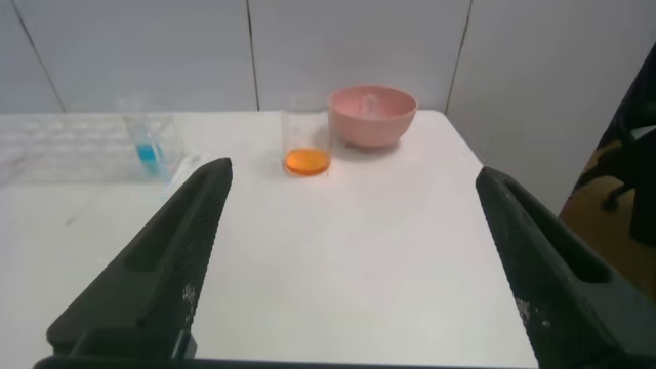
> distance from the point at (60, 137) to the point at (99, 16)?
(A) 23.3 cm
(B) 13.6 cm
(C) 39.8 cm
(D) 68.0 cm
A
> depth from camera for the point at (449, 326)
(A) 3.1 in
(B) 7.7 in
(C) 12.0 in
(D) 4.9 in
C
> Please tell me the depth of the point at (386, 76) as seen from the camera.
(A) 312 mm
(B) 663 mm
B
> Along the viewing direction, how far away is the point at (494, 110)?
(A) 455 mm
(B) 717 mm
B
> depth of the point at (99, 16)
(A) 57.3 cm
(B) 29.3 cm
A
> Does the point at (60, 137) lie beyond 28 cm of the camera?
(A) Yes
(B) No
A
